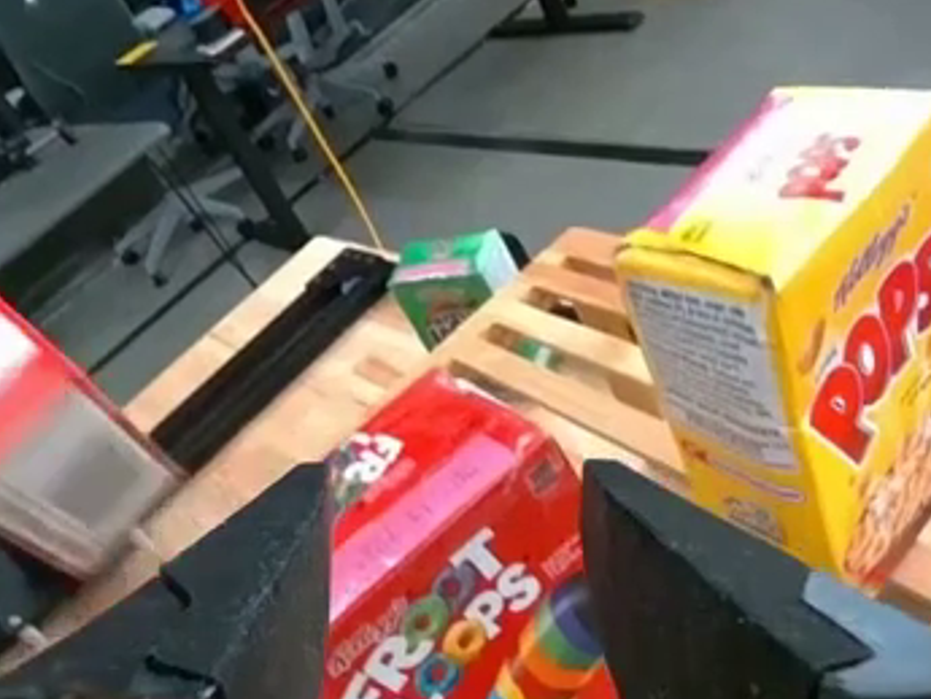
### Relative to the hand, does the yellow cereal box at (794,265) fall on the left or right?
right

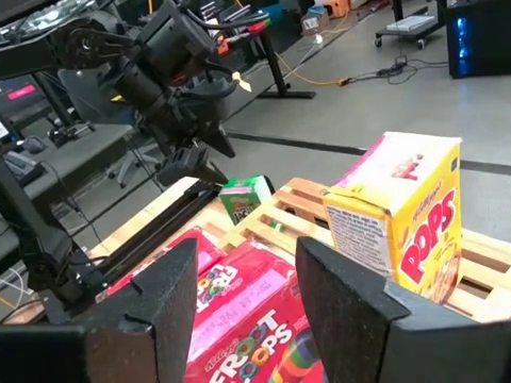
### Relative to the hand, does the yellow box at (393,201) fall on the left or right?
right

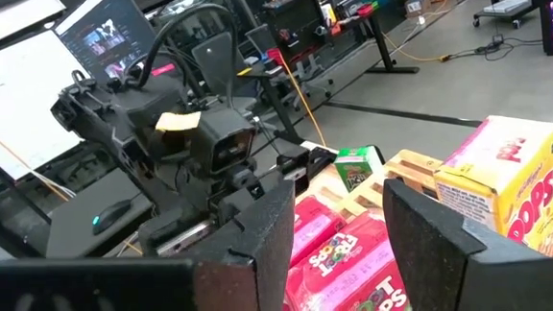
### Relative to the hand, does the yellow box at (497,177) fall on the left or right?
right

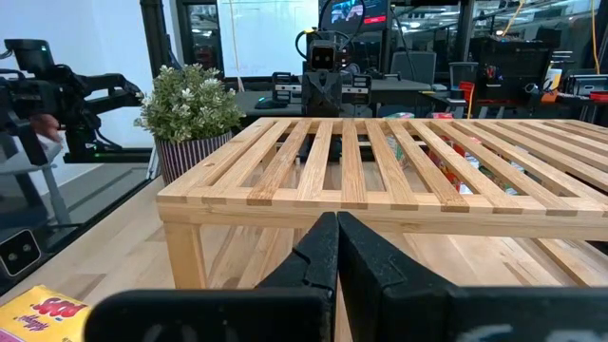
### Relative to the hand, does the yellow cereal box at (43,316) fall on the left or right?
left

